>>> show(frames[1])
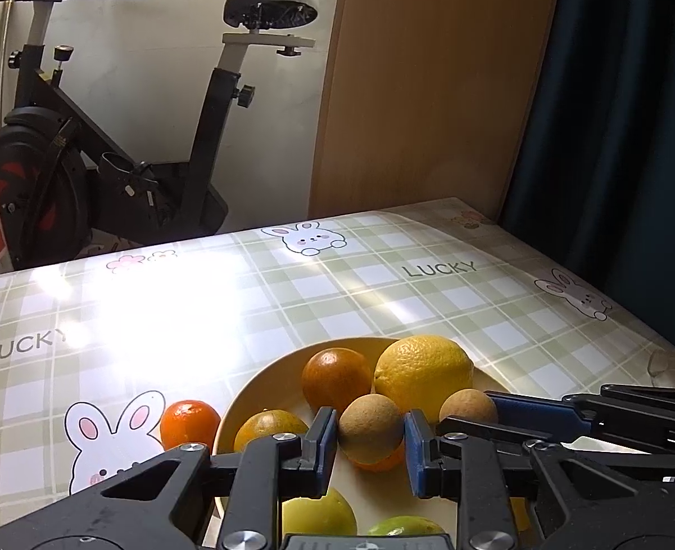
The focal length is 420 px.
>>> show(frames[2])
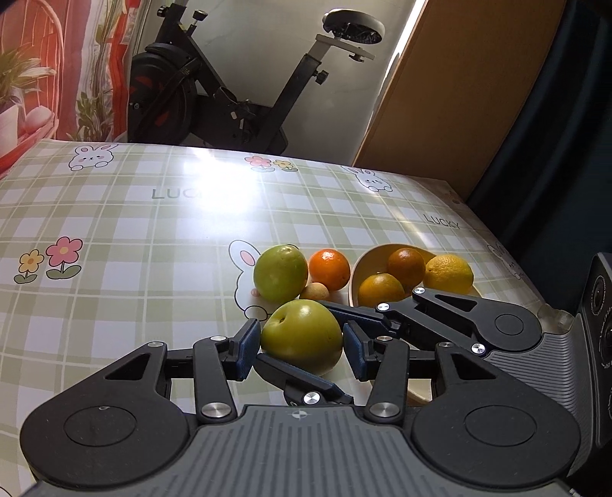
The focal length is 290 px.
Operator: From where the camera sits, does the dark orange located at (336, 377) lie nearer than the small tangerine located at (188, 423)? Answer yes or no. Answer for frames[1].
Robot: No
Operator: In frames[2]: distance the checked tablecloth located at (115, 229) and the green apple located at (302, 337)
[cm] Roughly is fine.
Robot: That's roughly 22 centimetres.
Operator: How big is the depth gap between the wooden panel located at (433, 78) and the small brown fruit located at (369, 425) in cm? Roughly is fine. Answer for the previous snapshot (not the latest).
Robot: 41 centimetres farther.
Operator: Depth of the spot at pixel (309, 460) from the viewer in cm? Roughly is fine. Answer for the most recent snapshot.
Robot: I'd say 5 centimetres.
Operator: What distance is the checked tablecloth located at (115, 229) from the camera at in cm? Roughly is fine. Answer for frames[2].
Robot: I'd say 24 centimetres.
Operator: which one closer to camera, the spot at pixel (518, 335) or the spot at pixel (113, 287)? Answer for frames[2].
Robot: the spot at pixel (518, 335)
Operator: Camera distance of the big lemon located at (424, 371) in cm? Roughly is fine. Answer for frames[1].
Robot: That's 23 centimetres.
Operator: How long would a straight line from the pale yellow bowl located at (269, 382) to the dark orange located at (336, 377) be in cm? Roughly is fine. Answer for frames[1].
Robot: It comes to 4 centimetres.
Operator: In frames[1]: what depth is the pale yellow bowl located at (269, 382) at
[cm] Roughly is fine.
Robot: Approximately 25 centimetres.
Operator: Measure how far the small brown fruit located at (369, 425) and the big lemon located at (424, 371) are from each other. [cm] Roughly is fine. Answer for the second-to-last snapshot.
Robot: ~9 centimetres
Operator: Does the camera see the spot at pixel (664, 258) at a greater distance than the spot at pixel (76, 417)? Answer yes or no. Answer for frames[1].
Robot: Yes
